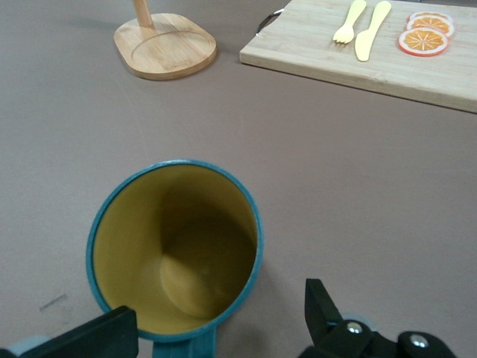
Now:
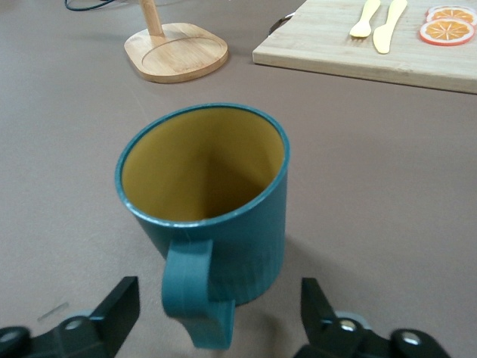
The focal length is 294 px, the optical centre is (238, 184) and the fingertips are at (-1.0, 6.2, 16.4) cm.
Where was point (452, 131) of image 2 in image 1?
[416, 143]
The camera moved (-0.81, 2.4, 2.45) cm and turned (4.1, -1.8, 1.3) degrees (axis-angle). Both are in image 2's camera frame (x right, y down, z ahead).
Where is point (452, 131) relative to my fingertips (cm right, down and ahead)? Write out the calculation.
Same point in image 1: (416, 143)
Lens distortion: small
Corrected for the turn = (416, 143) rotated by (-4.1, 1.8, -1.3) degrees = (427, 160)
Parallax in y = 160 − 131 = 29 px
Pixels from centre = 160 − 184 = -24 px
Depth = (focal length × move down − pixels from centre × move ahead) / parallax = (294 × 2.4 − (-24) × 2.45) / 29 = (705.6 − (-58.8)) / 29 = 764.4 / 29 = 26.4 cm
Right of the camera ≈ 19.5 cm
Down from the camera ≈ -4.9 cm
From the fingertips = (right, down, depth) − fingertips = (19.5, -4.9, 26.4) − (-1.0, 6.2, 16.4) = (20.5, -11.1, 10.0) cm
Between the fingers? no
